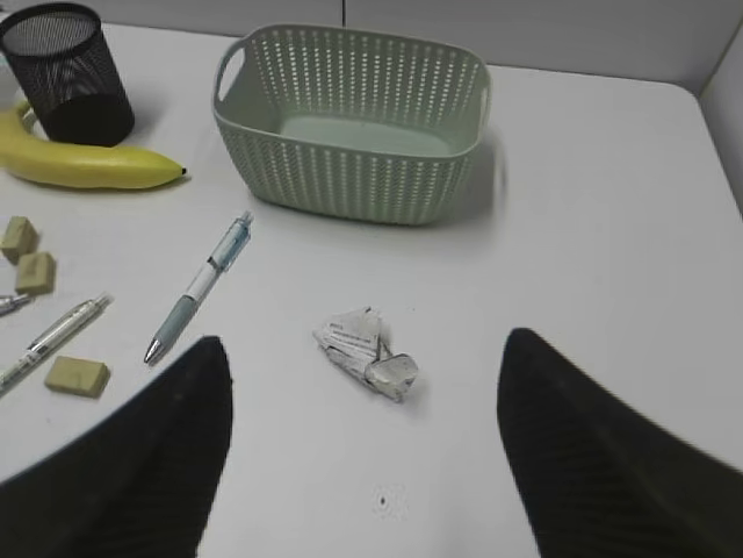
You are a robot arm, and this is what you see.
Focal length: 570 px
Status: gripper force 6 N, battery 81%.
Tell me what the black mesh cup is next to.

The black mesh cup is next to the banana.

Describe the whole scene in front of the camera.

A white tabletop holds a pale green basket at the back and a small crumpled wrapper or piece of paper near the middle. On the left are a banana, a black mesh cup, some pens and a few small tan blocks. Two dark gripper fingers reach in from the bottom of the view.

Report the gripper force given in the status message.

The gripper force is 6 N.

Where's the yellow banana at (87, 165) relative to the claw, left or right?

Left.

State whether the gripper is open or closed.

The gripper is open.

